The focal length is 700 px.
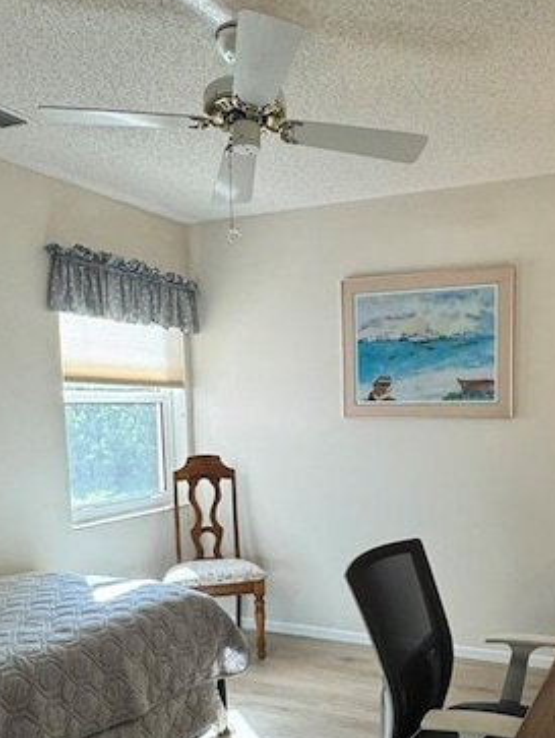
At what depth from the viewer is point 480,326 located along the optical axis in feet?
12.0

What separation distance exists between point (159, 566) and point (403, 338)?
2.04m

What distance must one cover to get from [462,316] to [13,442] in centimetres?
233

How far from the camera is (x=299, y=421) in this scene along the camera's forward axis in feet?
13.9

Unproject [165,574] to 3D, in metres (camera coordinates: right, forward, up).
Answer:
(-0.64, 4.16, -1.26)

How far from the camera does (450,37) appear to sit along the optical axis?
7.62ft

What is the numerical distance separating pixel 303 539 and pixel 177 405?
3.86ft

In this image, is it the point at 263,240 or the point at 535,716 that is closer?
the point at 535,716

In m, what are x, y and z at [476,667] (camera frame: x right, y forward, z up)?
(1.06, 3.38, -1.58)

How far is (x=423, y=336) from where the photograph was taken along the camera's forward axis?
382 centimetres

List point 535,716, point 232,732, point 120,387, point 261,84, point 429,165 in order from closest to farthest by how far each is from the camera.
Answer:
1. point 535,716
2. point 261,84
3. point 232,732
4. point 429,165
5. point 120,387

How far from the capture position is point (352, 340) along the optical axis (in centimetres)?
403

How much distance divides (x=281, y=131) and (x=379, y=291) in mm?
1774

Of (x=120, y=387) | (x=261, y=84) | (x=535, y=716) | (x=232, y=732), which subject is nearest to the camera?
(x=535, y=716)

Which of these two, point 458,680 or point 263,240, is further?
point 263,240

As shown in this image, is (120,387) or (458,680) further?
(120,387)

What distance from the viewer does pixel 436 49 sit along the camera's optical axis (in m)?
2.41

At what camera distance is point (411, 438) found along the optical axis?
3851 millimetres

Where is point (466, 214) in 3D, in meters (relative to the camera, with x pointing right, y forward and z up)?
(1.02, 3.75, 0.78)

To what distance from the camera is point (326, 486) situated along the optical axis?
13.5ft

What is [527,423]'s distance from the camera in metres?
3.52

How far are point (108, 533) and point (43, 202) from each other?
5.70 ft

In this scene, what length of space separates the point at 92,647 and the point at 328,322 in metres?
2.36
